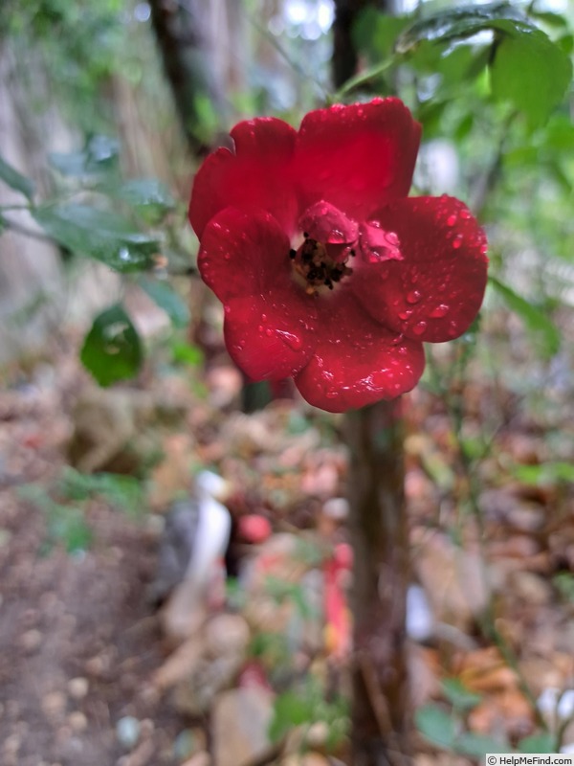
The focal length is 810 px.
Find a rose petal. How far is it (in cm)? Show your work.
Location: (425, 269)
Endpoints: (408, 336), (446, 196)
Span in the image = √((446 − 408)² + (336 − 196)²) = 145 px
True span ≈ 3.3 cm
Distance = focal length × true span / span in the image = 810 × 3.3 / 145 = 18.4 cm
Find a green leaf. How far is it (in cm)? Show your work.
Location: (99, 236)
Endpoints: (33, 211), (152, 259)
Span in the image = √((152 − 33)² + (259 − 211)²) = 128 px
True span ≈ 3.4 cm
Distance = focal length × true span / span in the image = 810 × 3.4 / 128 = 21.5 cm
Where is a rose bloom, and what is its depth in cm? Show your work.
Location: (333, 253)
Endpoints: (258, 118), (410, 388)
Span in the image = √((410 − 258)² + (388 − 118)²) = 310 px
True span ≈ 7.0 cm
Distance = focal length × true span / span in the image = 810 × 7.0 / 310 = 18.3 cm
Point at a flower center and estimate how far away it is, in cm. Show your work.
Location: (318, 266)
Endpoints: (291, 250), (340, 281)
Span in the image = √((340 − 291)² + (281 − 250)²) = 58 px
True span ≈ 1.4 cm
Distance = focal length × true span / span in the image = 810 × 1.4 / 58 = 19.6 cm
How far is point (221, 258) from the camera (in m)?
0.17
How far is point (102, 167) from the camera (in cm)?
25.6
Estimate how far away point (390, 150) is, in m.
0.18
